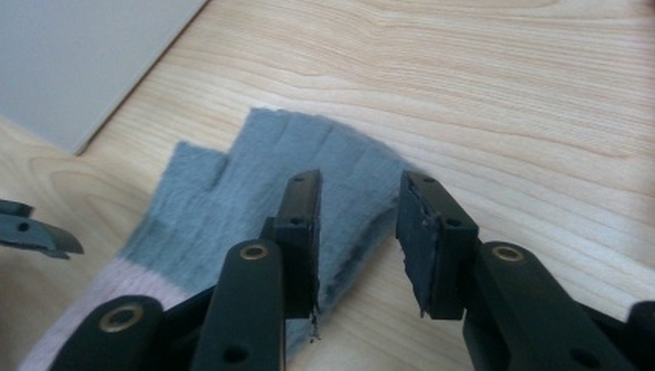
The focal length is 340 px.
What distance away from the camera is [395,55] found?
0.201m

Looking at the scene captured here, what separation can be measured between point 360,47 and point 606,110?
0.434 ft

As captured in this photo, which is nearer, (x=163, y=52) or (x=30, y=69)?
(x=30, y=69)

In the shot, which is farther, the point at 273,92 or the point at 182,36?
the point at 182,36

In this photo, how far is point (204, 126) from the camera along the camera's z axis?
0.689 feet

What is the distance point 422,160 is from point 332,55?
94mm

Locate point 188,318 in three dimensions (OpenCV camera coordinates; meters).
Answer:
(-0.026, 0.025, 0.063)

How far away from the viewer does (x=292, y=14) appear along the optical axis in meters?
0.239

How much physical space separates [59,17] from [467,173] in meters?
0.236

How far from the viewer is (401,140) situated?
0.175m

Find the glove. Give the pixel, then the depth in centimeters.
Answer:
(255, 177), 17.6 centimeters

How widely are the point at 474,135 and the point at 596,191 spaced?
56mm

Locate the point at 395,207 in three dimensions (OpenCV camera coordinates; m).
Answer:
(0.029, 0.009, 0.145)

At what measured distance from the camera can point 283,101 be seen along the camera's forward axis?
0.204 m

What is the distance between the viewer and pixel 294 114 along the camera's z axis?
190mm

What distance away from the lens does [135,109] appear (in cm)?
23.1

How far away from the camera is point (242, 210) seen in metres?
0.166

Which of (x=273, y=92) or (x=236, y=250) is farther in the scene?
(x=273, y=92)
